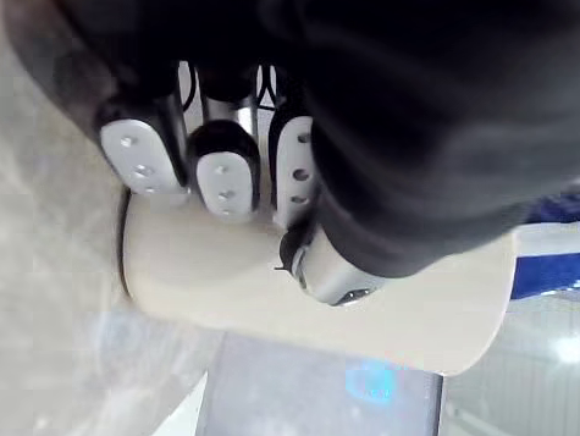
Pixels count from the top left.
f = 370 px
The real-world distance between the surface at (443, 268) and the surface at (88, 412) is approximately 144 millimeters.
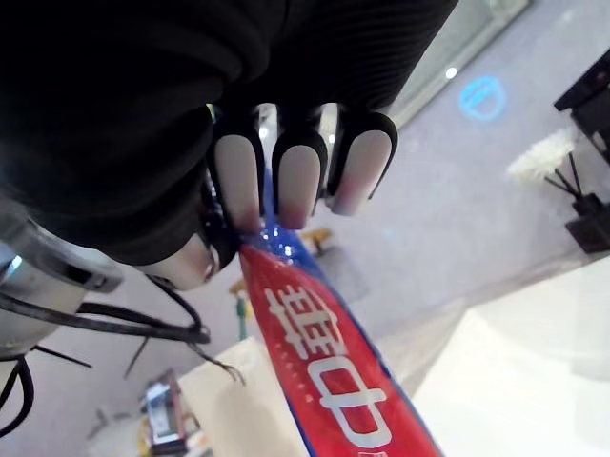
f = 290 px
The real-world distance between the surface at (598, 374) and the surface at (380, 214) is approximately 397 millimeters.
